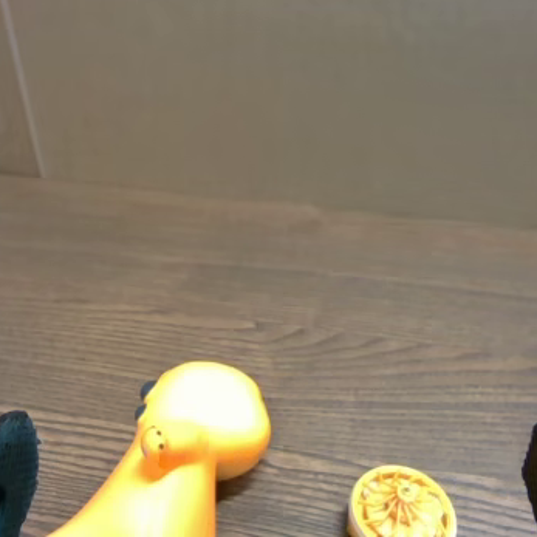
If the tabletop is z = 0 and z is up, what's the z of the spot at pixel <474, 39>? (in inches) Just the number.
7.8
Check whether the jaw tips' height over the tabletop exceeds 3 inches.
Yes.
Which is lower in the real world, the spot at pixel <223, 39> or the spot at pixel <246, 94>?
spot at pixel <246, 94>
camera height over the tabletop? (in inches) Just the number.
9.8
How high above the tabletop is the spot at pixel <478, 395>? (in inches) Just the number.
0.0
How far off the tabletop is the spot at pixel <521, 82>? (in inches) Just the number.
6.3
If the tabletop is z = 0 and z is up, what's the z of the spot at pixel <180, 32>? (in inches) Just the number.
7.5
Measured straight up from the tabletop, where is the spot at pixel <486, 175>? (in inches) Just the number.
2.3
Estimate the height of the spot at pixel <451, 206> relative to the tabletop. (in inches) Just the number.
0.7
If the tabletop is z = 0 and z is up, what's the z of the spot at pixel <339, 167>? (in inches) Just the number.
2.1
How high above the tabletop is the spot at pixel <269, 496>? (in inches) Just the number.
0.0
